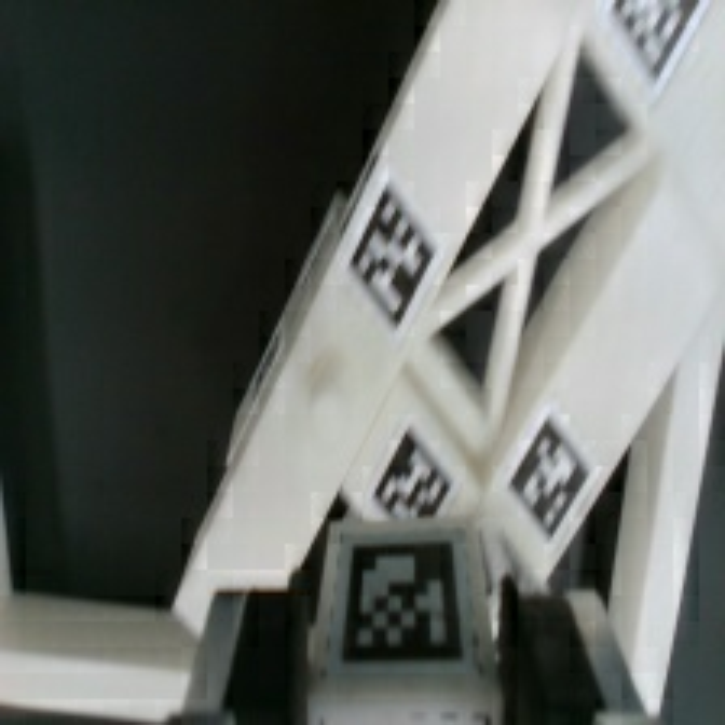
I'd like the distance from the camera to the point at (205, 334). I need it in centimeters. Number only.
Answer:
27.0
distance camera the point at (451, 254)
I need it in centimeters. Number only.
Answer:
16.1
Of the point at (344, 247) and the point at (144, 377), which is a longer way from the camera?
Answer:
point at (144, 377)
How far does the point at (545, 454) lie from the point of view of this shot? I need it in centimeters. Number only.
Answer:
17.4
Estimate the true distance between the point at (545, 454) and the point at (477, 412). I need it in centimeters. Number only.
Answer:
2.4
How far off is the point at (477, 412) from whoever took this picture? I need it in centimeters. Number only.
Answer:
18.3
